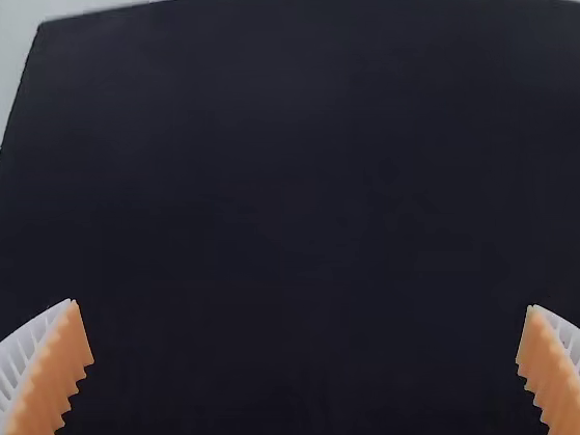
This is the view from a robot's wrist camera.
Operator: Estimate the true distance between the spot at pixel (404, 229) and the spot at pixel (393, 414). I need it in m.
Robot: 0.139
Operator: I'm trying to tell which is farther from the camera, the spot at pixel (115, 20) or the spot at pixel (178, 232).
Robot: spot at pixel (115, 20)
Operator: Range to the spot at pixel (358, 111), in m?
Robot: 0.481
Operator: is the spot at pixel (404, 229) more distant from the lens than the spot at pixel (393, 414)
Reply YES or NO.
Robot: YES
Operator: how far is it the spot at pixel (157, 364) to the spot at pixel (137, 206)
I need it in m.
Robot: 0.128
